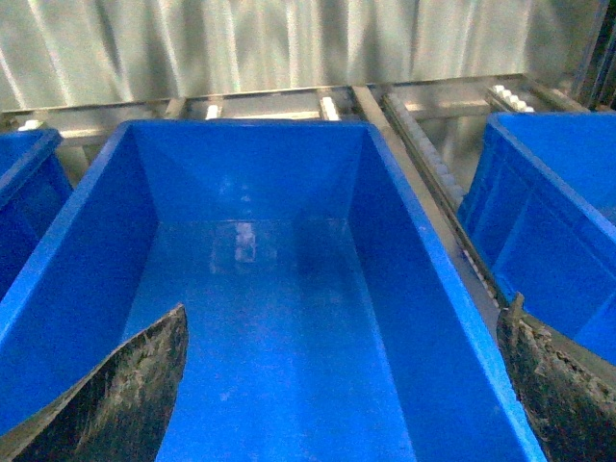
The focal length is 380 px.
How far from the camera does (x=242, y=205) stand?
62.5 centimetres

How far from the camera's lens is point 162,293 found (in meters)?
0.516

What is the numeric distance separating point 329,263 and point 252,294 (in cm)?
12.7

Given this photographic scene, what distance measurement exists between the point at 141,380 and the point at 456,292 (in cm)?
27.8

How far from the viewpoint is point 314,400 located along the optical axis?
16.02 inches

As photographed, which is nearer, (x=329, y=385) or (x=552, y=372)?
(x=552, y=372)

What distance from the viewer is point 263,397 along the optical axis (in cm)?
40.8

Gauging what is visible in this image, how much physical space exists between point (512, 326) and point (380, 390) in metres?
0.360

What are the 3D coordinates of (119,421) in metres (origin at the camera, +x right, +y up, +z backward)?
(-0.036, -0.036, -0.073)

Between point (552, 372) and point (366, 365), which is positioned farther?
point (366, 365)

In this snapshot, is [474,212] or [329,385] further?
[474,212]

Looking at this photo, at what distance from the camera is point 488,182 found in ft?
1.733

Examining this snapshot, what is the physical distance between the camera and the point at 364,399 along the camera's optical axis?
41.0 cm

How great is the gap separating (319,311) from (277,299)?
0.059 m

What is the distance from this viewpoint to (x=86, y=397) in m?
0.069

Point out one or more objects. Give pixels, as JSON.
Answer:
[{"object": "grey corrugated metal wall", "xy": [240, 48]}]

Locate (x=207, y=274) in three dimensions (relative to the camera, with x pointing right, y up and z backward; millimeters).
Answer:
(-143, -56, -545)

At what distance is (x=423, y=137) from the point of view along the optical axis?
83.5 cm
